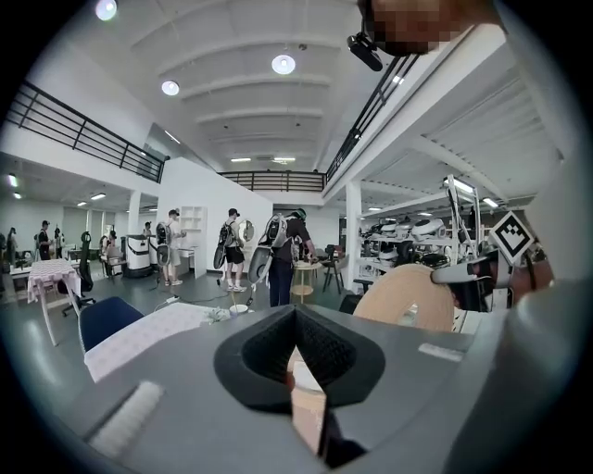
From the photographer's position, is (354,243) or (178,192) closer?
(354,243)

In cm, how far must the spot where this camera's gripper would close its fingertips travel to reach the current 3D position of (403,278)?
22.3

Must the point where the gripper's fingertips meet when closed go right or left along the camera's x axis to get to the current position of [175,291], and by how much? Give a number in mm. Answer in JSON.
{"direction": "left", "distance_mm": 2326}

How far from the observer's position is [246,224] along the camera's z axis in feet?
11.520

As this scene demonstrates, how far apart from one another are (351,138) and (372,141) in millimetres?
1456

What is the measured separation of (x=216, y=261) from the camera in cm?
241.9

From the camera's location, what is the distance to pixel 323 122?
4703 mm

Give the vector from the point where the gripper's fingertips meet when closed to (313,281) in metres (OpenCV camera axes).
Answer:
(0.434, 1.112, 3.231)

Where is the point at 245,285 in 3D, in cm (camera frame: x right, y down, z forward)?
(-110.5, 110.5, 284.4)

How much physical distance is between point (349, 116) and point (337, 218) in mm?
4110

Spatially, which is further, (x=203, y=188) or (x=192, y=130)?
(x=192, y=130)

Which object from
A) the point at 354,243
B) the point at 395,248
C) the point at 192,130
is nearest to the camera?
the point at 395,248

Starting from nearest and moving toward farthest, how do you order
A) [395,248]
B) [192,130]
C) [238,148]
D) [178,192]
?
1. [395,248]
2. [178,192]
3. [192,130]
4. [238,148]

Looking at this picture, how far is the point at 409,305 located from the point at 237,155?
29.460 ft

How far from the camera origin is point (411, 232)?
130.4 centimetres

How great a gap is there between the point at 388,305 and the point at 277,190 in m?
5.366

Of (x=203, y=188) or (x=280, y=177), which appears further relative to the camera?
(x=280, y=177)

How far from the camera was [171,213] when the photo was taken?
7.864 feet

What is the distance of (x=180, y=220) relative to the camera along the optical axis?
10.417ft

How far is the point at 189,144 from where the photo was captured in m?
4.288

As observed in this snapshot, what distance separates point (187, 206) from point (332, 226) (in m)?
5.448

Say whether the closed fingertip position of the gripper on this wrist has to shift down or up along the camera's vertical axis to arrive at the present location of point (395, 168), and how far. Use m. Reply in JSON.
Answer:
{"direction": "up", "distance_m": 1.447}

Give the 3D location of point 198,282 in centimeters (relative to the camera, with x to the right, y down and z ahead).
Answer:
(-219.9, 108.7, 270.2)

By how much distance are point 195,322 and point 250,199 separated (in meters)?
3.399

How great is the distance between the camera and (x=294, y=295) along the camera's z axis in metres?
2.315

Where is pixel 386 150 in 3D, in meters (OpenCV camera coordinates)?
(1.240, -1.157, 1.530)

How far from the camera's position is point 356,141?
2767 mm
